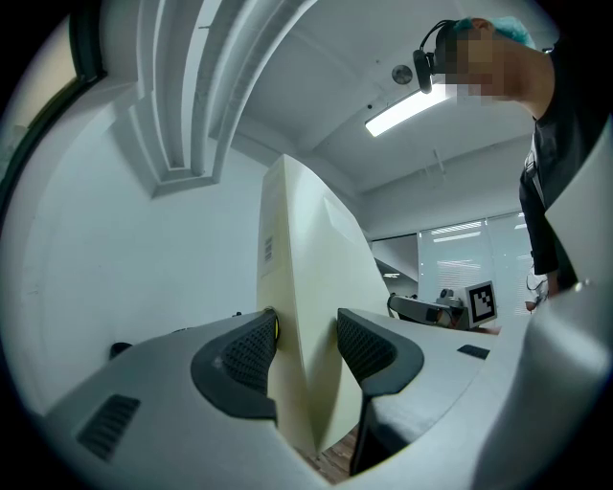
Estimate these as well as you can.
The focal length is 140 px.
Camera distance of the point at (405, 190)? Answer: Roughly 2.42 m
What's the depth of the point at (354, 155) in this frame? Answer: Roughly 2.47 m
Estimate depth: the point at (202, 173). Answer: Roughly 1.30 m
